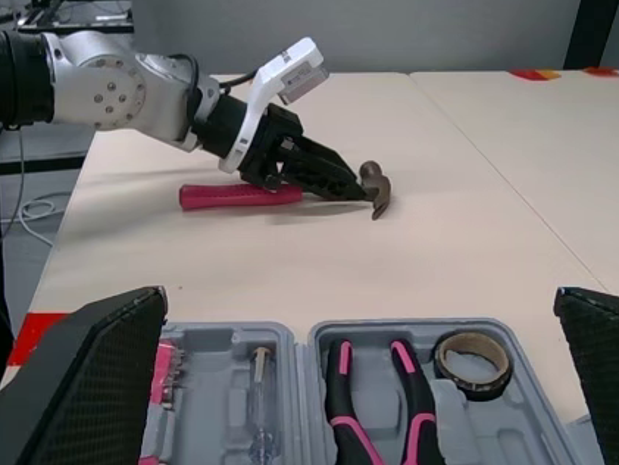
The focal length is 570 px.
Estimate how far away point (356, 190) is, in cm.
47.0
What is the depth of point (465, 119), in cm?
65.1
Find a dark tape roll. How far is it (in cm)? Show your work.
Location: (469, 343)
Endpoints: (440, 339), (505, 386)
Apparent size = √((505 - 440)² + (386 - 339)²) = 80 px
Real size ≈ 4.3 cm
Distance = focal length × real size / apparent size = 570 × 4.3 / 80 = 30.6 cm
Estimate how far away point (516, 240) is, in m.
0.443
